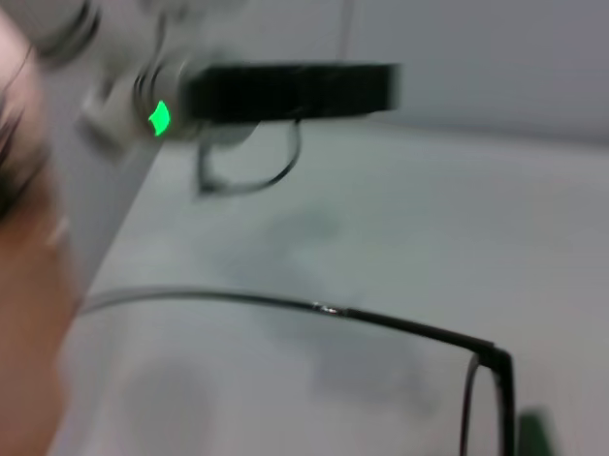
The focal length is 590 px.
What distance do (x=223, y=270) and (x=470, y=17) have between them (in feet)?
1.34

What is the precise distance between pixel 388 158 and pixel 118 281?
1.058 ft

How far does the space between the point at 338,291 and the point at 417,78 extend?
34.0cm

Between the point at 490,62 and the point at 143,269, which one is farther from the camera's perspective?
the point at 490,62

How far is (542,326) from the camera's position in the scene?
494 millimetres

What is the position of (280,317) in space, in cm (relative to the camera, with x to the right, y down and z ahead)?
(-1.9, 7.1, 46.6)

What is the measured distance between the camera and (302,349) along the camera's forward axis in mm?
447

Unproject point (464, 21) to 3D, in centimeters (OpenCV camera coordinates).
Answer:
(18.1, -23.3, 66.6)

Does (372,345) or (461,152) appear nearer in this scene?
(372,345)

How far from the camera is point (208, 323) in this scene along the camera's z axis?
17.82 inches

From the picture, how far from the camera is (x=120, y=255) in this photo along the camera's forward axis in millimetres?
496

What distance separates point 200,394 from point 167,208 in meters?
0.20

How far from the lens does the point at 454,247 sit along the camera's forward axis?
555 mm

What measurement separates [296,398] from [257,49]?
458mm

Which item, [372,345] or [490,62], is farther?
[490,62]

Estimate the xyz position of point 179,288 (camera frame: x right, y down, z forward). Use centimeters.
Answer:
(-10.1, 4.9, 47.6)

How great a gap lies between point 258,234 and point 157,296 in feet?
0.36

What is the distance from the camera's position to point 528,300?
51.4 centimetres

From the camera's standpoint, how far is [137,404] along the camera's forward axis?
399 mm

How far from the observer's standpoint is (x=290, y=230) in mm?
544

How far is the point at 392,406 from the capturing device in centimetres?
42.3
